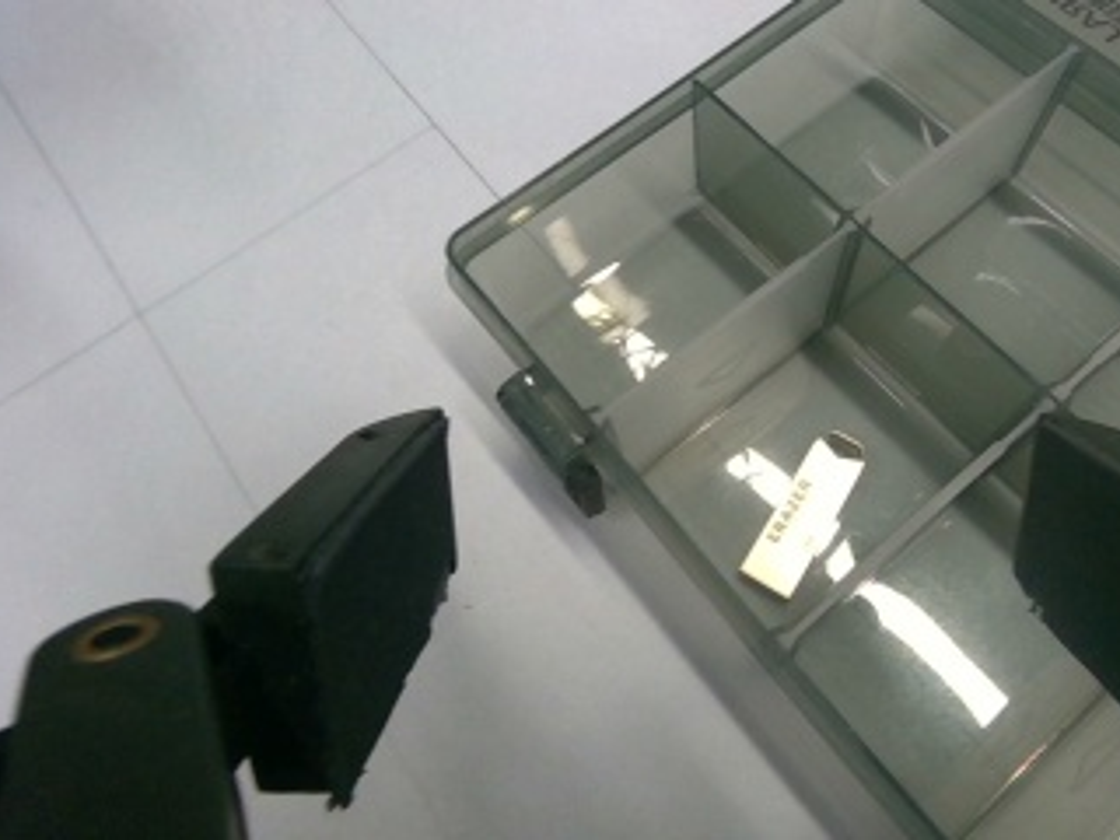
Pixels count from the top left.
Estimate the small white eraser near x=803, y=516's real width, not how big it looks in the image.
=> 1.3 centimeters.
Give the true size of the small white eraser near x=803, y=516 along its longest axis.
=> 3.8 centimeters.
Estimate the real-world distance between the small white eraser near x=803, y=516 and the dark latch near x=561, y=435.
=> 5.7 centimeters.
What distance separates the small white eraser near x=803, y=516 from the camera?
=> 16.2 centimeters.
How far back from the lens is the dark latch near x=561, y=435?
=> 13.9 centimeters.
